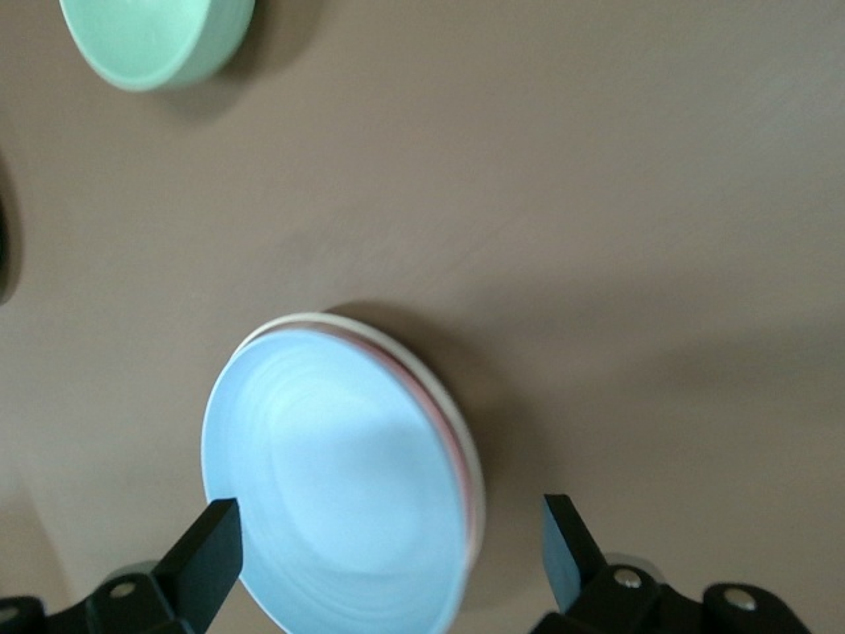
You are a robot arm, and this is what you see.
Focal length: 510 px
With respect to the gripper, is the pale pink plate located at (425, 396) located on the left or on the right? Tell me briefly.
Answer: Going by the photo, right.
How far is the blue plate located at (336, 482) from my fingertips in cm? Tell me briefly.
Answer: About 15.2 cm from the blue plate located at (336, 482).
Relative to the claw's center line in the wrist camera, how far up or down is the pale pink plate located at (425, 396) in cm? Tell me briefly.
Answer: 0.7 cm up in the tool frame.
find the forward offset of the pale pink plate located at (425, 396) from the fingertips along the approach axis
Report lengths in cm. Tell me briefly.
Answer: The pale pink plate located at (425, 396) is 10.4 cm ahead.
